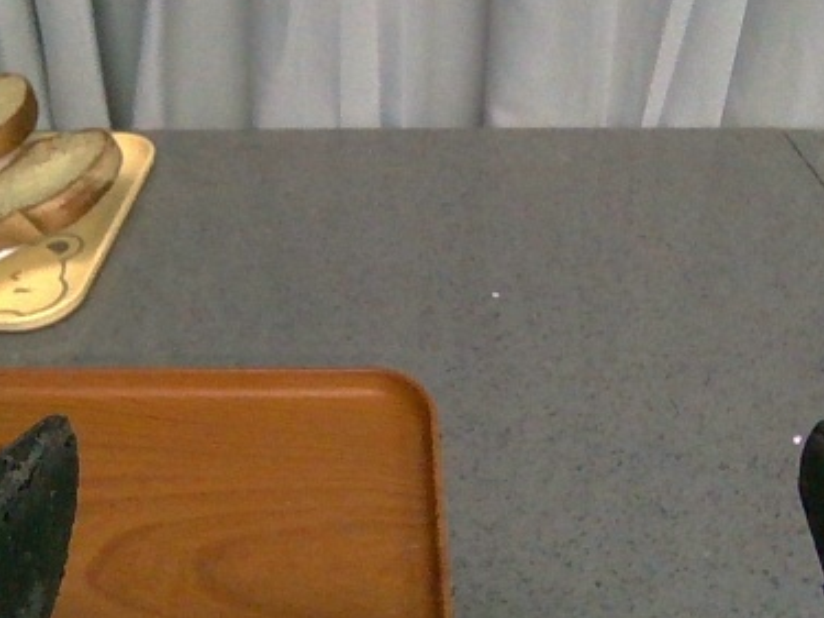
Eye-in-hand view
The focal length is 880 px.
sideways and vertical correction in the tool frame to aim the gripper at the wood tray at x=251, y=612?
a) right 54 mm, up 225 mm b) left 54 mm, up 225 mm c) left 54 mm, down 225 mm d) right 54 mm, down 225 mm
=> c) left 54 mm, down 225 mm
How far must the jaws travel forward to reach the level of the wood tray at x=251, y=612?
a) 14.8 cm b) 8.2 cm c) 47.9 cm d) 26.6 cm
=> a) 14.8 cm
